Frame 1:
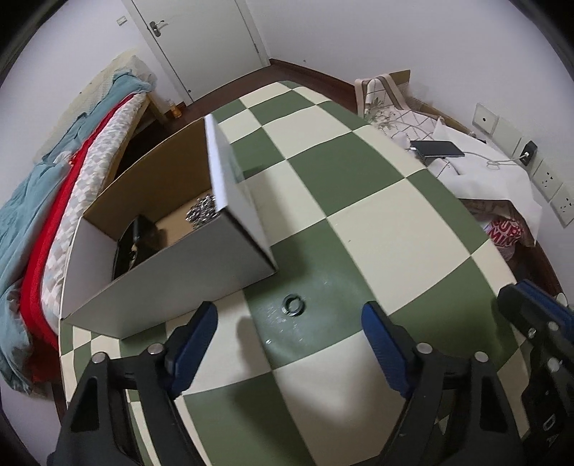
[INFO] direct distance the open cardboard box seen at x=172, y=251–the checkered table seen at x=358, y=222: 12 cm
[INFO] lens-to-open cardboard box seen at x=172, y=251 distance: 9 cm
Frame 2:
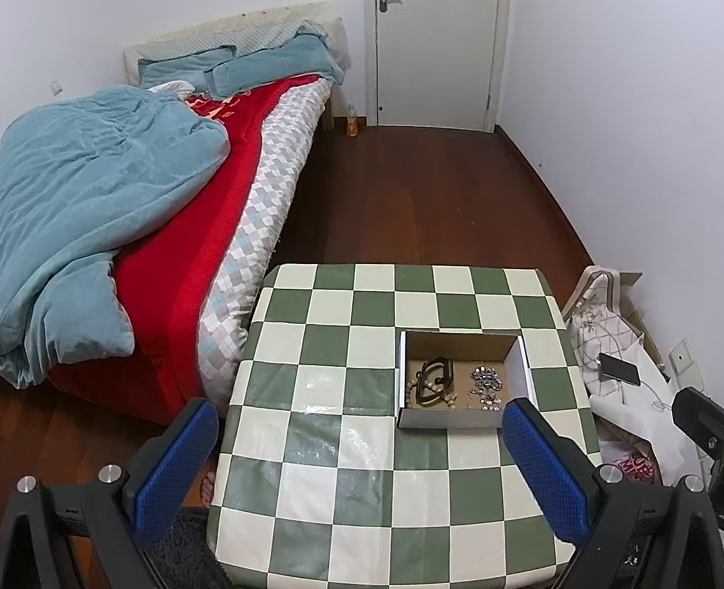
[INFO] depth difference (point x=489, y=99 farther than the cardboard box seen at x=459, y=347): 154 cm
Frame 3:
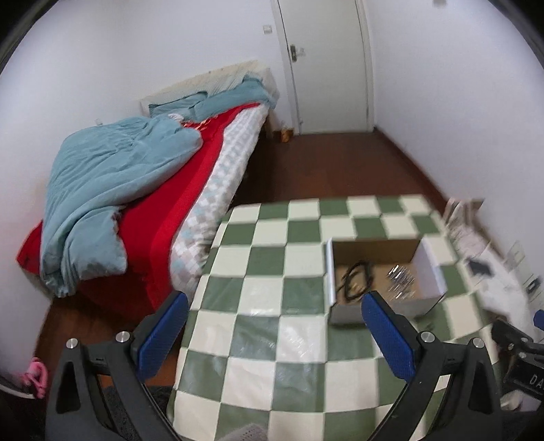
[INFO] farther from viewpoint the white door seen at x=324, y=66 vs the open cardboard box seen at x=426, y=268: the white door
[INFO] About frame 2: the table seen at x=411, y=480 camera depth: 41 cm
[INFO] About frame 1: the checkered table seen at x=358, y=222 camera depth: 15 cm
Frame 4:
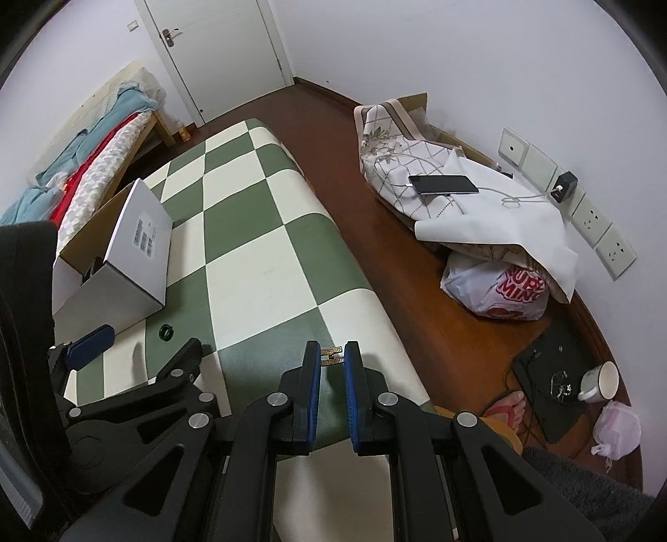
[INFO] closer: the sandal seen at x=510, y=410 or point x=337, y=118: the sandal seen at x=510, y=410
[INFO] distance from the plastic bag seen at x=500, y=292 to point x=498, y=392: 24 cm
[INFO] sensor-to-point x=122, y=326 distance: 18 cm
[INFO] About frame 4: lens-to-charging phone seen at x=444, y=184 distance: 51 cm
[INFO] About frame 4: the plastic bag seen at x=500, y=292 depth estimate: 43 cm
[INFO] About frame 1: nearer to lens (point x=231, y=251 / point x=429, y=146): point x=231, y=251
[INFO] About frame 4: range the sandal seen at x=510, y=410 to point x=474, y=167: 58 cm
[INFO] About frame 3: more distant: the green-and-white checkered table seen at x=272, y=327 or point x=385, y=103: point x=385, y=103
